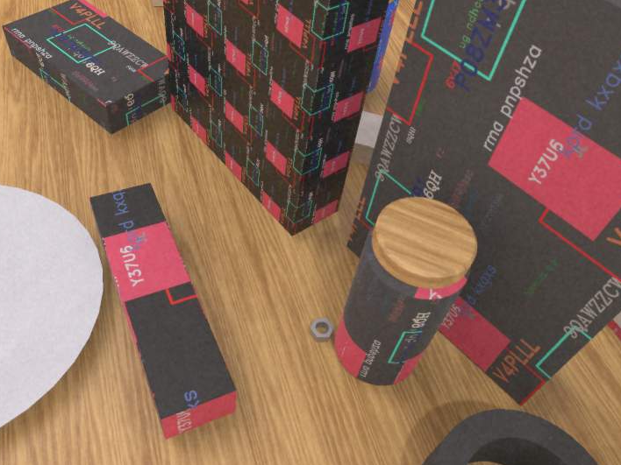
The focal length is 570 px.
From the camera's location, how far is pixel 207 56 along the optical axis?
0.475m

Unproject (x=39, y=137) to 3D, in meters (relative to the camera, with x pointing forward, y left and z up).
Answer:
(0.539, 0.258, 0.091)

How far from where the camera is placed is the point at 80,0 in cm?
62.6

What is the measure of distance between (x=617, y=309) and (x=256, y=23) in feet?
0.953

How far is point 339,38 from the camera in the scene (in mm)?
358

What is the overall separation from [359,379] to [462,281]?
0.131 metres

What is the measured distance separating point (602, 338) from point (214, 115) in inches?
14.94

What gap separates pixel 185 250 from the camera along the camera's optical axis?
478 mm

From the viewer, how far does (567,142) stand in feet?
0.971

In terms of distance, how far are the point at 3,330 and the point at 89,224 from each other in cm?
11.2

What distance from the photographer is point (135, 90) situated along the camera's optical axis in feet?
1.781

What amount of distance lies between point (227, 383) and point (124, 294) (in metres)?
0.100

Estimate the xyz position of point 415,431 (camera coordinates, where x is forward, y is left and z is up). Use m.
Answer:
(0.405, -0.074, -0.140)

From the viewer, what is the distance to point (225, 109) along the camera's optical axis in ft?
1.612

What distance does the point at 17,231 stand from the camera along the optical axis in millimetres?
458

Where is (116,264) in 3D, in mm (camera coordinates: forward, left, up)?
(416, 142, -24)

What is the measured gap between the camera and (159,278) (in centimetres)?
41.3
